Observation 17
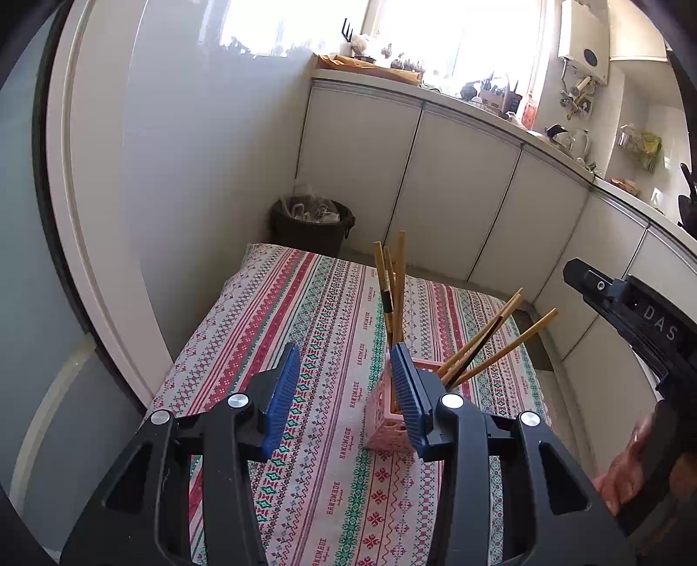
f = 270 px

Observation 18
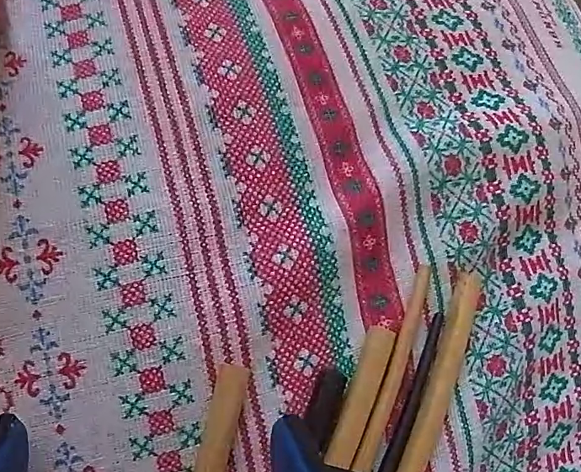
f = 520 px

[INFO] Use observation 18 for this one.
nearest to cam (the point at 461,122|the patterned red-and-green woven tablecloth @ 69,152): patterned red-and-green woven tablecloth @ 69,152
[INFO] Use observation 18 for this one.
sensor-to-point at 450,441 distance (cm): 15.2
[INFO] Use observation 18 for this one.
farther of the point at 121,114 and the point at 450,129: point at 450,129
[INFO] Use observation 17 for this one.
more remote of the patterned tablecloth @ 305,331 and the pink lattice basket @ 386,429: patterned tablecloth
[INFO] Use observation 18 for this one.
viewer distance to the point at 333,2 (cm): 17.5
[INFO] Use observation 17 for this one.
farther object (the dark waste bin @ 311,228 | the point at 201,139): dark waste bin @ 311,228
